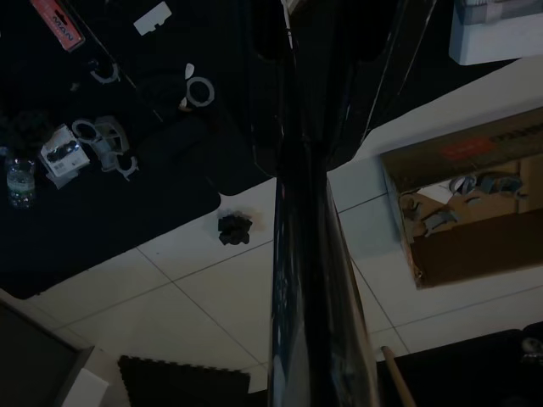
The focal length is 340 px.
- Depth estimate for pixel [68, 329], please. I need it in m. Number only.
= 1.072
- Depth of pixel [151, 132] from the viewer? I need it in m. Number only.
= 0.675
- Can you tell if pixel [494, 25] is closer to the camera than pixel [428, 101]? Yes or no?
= Yes.
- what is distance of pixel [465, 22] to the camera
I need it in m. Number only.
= 0.504
